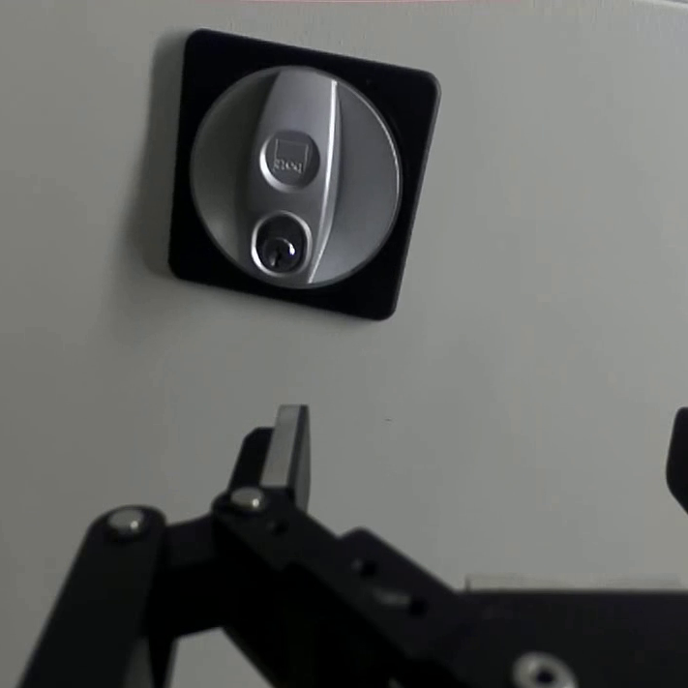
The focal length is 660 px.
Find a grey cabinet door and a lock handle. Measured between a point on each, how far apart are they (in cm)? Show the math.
Grey cabinet door: pixel (569, 243), depth ≈ 24.3 cm
Lock handle: pixel (291, 159), depth ≈ 22.8 cm
Gap in the image plane ≈ 10.4 cm
Depth gap = 24.3 − 22.8 = 1.5 cm
Distance = √(gap in the image plane² + depth gap²) = √(10.4² + 1.5²) = 10.5 cm
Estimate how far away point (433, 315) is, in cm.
25.5
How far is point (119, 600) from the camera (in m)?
0.090
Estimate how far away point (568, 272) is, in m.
0.246
